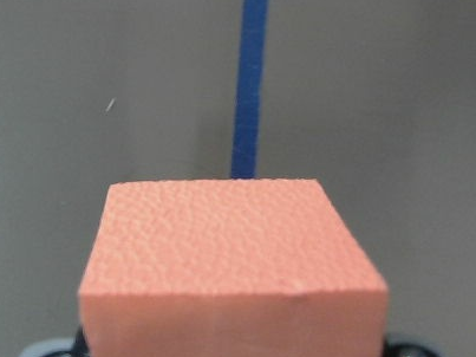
The separation between the fingertips and the orange block measures 2 in.
